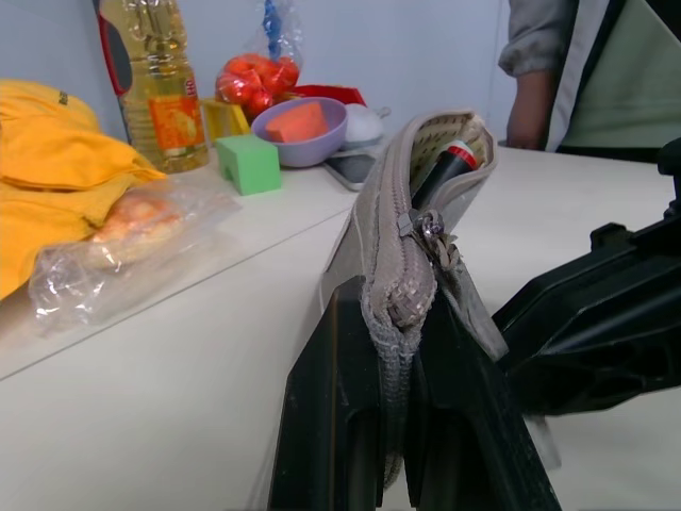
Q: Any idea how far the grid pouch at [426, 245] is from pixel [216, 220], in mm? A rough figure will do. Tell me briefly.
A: Going straight from the grid pouch at [426, 245] to pixel [216, 220] covers 317 millimeters.
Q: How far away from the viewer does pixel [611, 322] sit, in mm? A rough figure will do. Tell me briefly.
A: Measured from the camera, pixel [611, 322] is 88 millimeters away.
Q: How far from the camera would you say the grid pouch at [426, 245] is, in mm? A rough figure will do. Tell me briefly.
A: The z-distance from the camera to the grid pouch at [426, 245] is 73 millimeters.
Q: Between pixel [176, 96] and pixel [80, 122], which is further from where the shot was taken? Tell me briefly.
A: Of pixel [80, 122] and pixel [176, 96], the one with the larger depth is pixel [176, 96].
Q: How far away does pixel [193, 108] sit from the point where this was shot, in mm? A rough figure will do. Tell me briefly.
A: From where the picture was taken, pixel [193, 108] is about 548 millimeters away.
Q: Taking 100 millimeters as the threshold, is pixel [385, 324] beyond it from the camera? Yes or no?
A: no
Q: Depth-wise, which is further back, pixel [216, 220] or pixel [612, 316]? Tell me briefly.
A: Comparing pixel [216, 220] with pixel [612, 316], the object at greater depth is pixel [216, 220].
